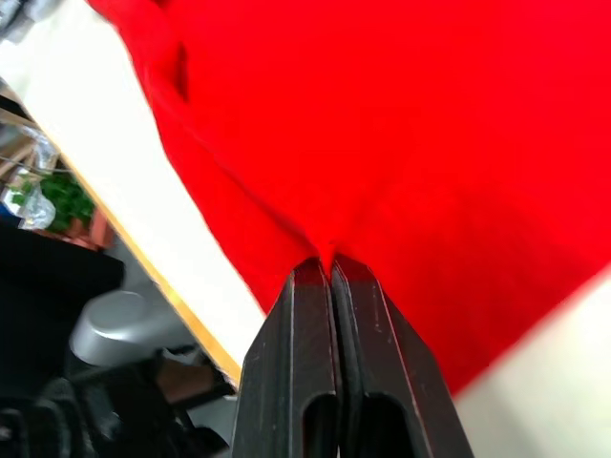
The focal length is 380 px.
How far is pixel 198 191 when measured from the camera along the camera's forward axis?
17.3 cm

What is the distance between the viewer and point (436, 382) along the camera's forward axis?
0.198 ft

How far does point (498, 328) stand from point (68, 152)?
0.317m

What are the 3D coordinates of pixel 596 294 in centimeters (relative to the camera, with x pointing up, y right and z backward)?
(-1.7, 7.5, -9.6)

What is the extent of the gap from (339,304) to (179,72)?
0.625ft

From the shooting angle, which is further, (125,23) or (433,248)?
(125,23)

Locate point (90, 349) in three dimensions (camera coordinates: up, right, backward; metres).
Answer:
(-0.124, -0.218, -0.376)

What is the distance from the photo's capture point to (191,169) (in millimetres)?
181

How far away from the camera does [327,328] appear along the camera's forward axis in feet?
0.212

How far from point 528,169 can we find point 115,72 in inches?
11.42

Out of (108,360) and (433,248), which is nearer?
(433,248)

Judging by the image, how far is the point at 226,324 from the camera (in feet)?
0.465

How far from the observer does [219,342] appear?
5.68 inches

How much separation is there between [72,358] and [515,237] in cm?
44.2

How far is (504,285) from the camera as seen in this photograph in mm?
103

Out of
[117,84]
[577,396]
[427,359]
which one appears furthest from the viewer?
[117,84]

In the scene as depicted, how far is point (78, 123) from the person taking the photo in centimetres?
29.7

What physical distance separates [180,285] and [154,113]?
107mm

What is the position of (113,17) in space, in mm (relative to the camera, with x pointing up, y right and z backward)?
(152, -139, -268)

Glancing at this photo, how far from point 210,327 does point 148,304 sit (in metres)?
0.303

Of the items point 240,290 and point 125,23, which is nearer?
point 240,290

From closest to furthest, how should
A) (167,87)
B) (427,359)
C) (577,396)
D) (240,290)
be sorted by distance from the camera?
(427,359)
(577,396)
(240,290)
(167,87)

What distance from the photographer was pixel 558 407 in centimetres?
9.7
